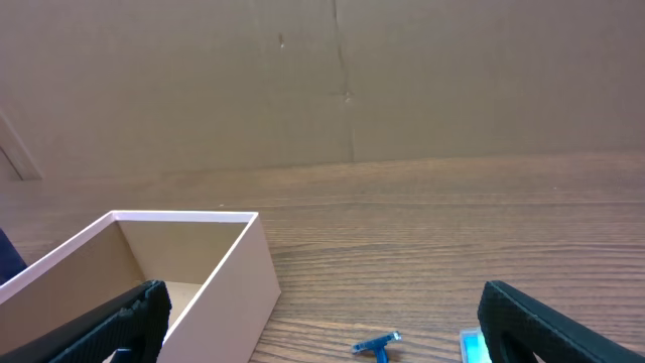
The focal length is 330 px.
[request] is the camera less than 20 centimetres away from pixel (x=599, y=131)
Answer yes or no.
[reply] no
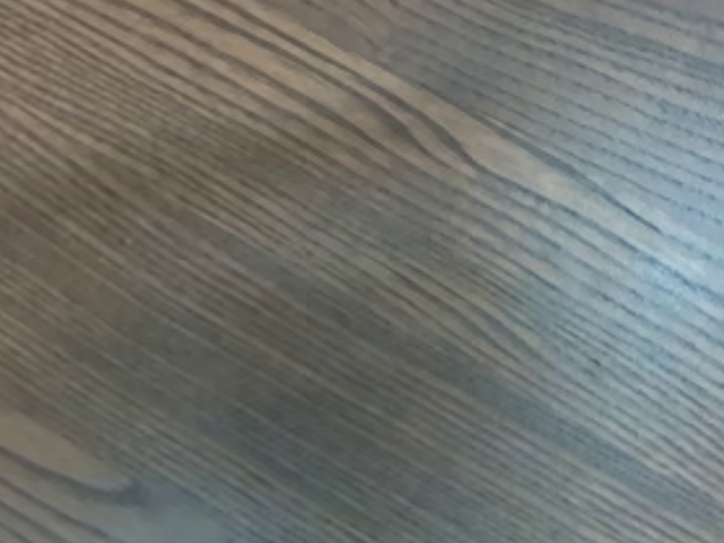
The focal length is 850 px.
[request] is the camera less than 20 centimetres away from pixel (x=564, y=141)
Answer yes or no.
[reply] no
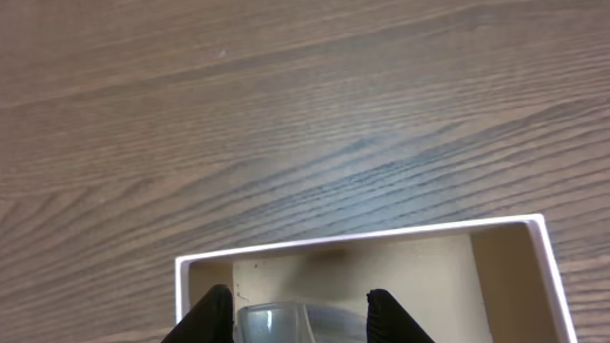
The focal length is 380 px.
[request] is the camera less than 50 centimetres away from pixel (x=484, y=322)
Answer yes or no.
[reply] yes
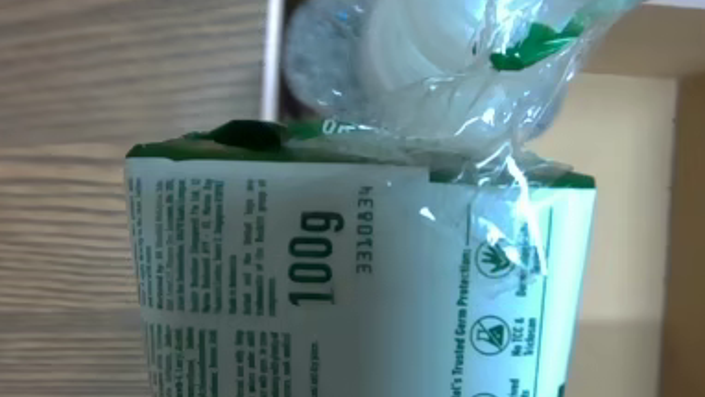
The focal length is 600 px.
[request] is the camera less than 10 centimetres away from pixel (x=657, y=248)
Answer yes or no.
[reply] no
